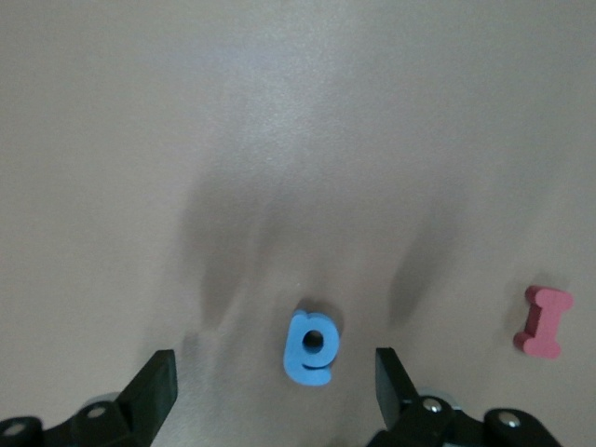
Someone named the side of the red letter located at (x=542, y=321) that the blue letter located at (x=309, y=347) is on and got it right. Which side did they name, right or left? left
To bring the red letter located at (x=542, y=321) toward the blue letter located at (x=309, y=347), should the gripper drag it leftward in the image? yes
